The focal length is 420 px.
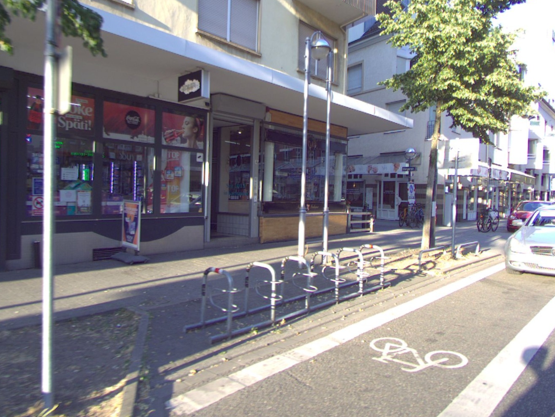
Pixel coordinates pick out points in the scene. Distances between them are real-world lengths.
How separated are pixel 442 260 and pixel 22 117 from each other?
892cm

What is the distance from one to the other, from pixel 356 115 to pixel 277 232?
14.1ft

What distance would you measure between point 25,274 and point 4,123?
7.80 feet

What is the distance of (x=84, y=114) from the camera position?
7573 millimetres

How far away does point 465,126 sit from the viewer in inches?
467

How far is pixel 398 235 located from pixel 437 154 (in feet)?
12.8

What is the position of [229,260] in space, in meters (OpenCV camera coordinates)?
(-1.00, 1.02, 8.61)

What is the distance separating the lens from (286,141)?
12.4m

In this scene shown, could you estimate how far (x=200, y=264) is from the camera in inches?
315

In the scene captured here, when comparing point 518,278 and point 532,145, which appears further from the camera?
point 532,145

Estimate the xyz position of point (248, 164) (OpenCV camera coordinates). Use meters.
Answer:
(-0.83, -1.18, 11.75)

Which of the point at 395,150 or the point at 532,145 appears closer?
the point at 395,150

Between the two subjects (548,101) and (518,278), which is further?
(548,101)

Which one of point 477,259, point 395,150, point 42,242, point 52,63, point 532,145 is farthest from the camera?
point 532,145

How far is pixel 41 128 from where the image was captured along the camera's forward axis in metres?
6.97

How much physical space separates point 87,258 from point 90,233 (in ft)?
1.44

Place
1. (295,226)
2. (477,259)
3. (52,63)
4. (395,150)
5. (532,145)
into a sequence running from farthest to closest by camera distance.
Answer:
(532,145) > (395,150) > (295,226) > (477,259) > (52,63)

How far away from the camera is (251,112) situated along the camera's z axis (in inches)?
422

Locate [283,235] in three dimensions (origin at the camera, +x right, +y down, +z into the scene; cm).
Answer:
(16, 74, 1227)

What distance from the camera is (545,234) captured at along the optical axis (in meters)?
8.48

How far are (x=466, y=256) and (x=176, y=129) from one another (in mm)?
7538

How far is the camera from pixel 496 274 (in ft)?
28.4

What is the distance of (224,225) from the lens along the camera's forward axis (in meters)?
12.3
